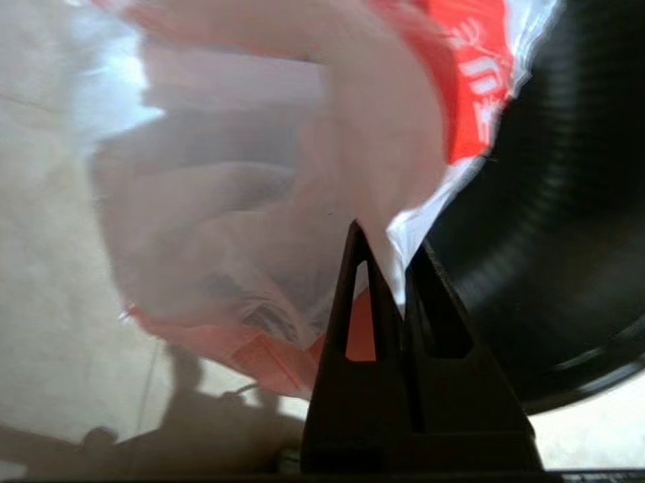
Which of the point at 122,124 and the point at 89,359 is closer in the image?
the point at 122,124

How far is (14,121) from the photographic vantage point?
16.94 inches

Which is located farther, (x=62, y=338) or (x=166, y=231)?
(x=62, y=338)

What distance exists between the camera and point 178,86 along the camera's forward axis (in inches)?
14.56

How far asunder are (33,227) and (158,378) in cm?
21.1

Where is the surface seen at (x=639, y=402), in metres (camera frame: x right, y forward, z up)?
(0.382, 0.490, -0.194)

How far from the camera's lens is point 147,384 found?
515mm

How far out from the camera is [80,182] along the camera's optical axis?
447 millimetres

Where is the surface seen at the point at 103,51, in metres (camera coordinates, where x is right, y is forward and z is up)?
(-0.198, 0.403, 0.172)

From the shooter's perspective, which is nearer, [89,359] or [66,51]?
[66,51]

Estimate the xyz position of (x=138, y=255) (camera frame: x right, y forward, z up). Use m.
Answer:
(-0.181, 0.440, -0.014)

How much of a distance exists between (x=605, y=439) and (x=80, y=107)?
694 mm

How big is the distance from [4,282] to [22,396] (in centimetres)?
14.6

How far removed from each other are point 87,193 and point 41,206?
0.051 meters

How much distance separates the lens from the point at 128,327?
1.627ft

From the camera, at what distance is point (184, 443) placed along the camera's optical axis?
53.5cm

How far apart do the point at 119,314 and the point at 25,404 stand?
173 mm

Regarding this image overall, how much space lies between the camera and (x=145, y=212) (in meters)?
0.416

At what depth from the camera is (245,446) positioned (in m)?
0.532

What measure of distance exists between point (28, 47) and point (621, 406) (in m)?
0.736

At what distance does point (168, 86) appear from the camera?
1.231 feet
